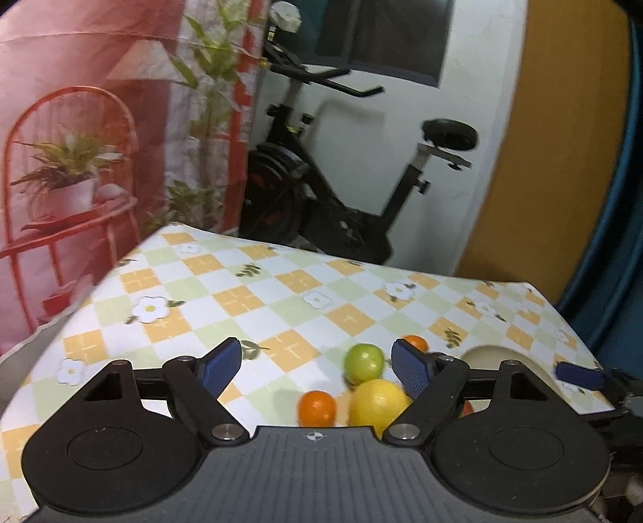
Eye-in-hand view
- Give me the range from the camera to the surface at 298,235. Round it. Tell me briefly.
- About 1.35 m.
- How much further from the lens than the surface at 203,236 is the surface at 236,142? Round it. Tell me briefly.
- About 0.50 m further away.
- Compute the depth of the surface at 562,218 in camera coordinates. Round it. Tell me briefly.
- Maybe 0.55 m.
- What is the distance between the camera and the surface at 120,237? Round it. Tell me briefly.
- The camera is 0.77 m from the surface at 120,237.
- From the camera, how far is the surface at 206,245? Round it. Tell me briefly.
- 0.53 m or so.
